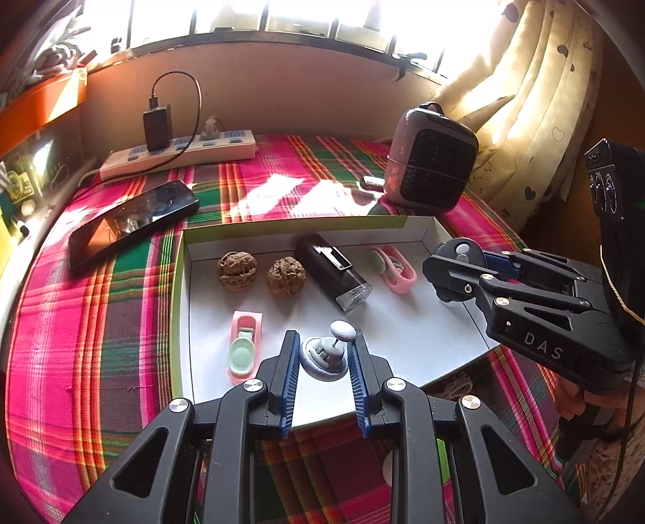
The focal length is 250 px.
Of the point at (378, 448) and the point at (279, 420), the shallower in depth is the point at (279, 420).
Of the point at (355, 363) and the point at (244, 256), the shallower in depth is the point at (355, 363).
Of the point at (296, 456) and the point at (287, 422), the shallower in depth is the point at (287, 422).
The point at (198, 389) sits 12 cm from the camera.
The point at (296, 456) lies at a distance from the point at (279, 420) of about 7 cm.
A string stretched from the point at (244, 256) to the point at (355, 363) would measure 11 cm.
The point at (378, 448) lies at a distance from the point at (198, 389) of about 12 cm.
